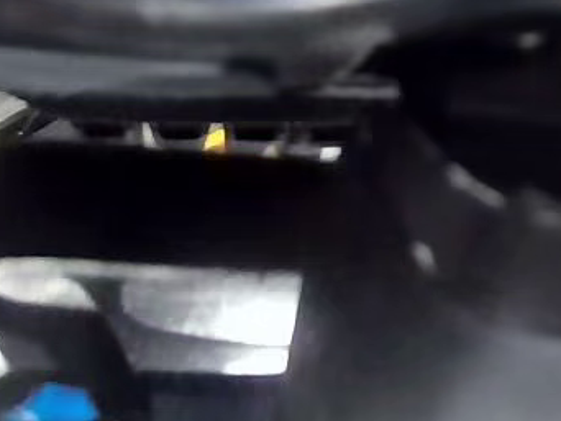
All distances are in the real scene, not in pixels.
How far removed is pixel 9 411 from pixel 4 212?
0.211ft

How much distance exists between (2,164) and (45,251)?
0.015 meters

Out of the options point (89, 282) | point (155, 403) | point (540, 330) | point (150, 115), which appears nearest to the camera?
point (540, 330)

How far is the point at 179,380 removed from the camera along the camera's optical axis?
0.121 m

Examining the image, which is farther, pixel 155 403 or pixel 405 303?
pixel 155 403

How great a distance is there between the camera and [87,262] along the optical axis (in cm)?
6.3

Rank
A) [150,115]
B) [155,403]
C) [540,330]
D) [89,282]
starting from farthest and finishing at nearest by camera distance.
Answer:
[155,403]
[89,282]
[150,115]
[540,330]

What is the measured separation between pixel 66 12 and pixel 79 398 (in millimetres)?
98

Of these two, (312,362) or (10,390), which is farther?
(10,390)

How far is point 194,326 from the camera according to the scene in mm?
111

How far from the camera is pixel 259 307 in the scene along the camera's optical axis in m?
0.105

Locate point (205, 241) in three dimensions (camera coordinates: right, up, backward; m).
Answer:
(-0.010, -0.005, -0.067)

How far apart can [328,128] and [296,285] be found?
22mm

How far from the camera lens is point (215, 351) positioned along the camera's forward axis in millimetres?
115

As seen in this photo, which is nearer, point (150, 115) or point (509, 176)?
point (509, 176)

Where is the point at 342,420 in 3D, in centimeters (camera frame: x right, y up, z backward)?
(0.7, -2.6, -6.2)

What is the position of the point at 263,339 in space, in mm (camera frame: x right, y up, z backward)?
(-4, -30, -113)

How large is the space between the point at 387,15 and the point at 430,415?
0.039 m

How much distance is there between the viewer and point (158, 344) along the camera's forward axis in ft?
0.381

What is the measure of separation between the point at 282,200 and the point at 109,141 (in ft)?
0.101

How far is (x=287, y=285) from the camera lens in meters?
0.066

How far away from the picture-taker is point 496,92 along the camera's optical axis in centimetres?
5.2

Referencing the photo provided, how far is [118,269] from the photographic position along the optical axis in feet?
0.210
